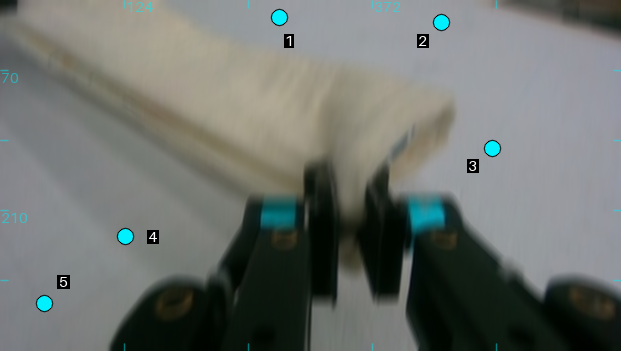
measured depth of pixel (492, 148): 19.6 cm
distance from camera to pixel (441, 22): 30.7 cm
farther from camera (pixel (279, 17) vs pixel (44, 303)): pixel (279, 17)
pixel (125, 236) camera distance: 15.3 cm
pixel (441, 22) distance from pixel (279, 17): 15.8 cm
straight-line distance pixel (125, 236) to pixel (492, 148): 21.2 cm
